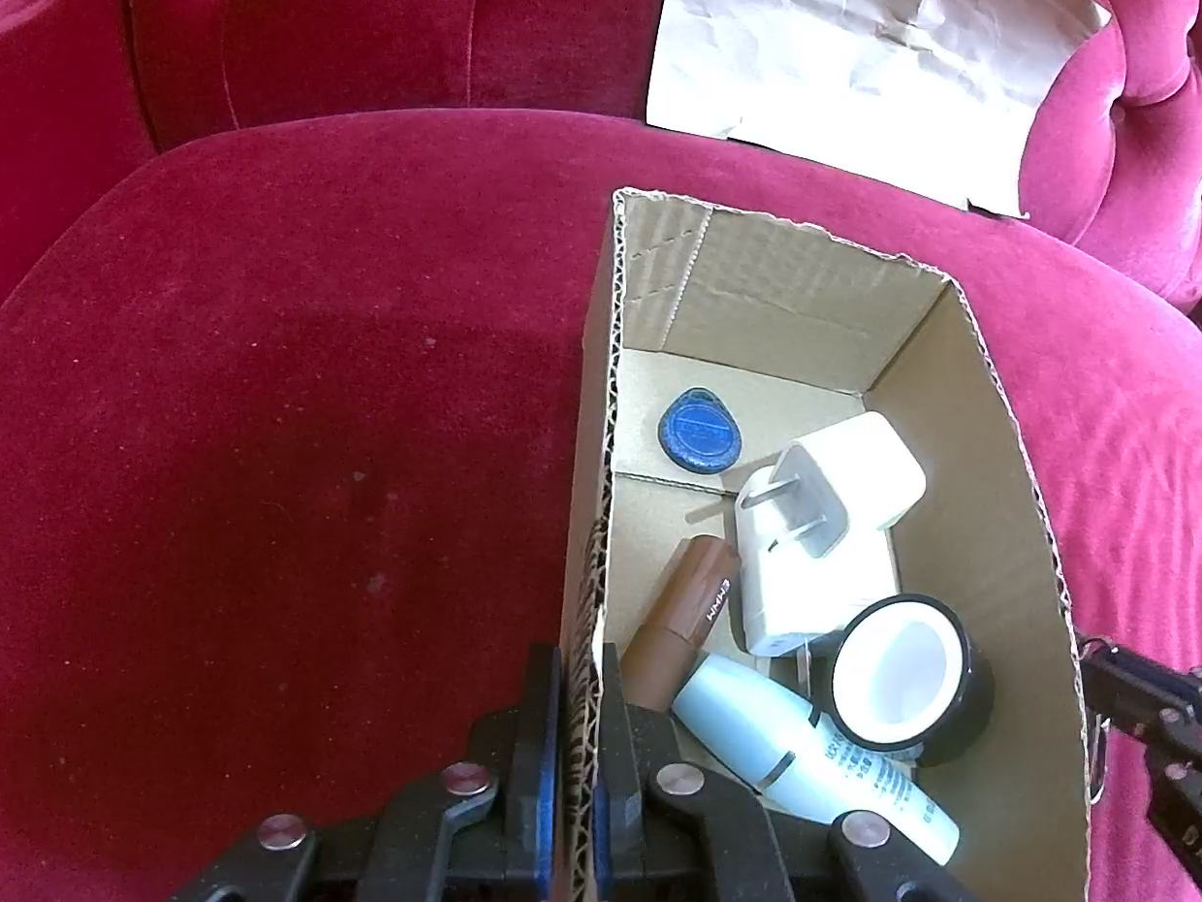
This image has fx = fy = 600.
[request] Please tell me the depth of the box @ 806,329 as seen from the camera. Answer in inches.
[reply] 7.4 in.
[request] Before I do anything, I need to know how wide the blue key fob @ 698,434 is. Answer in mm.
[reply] 28 mm.
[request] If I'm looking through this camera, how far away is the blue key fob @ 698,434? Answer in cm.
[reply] 18.7 cm.
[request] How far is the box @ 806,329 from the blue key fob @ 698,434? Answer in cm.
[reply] 5.6 cm.
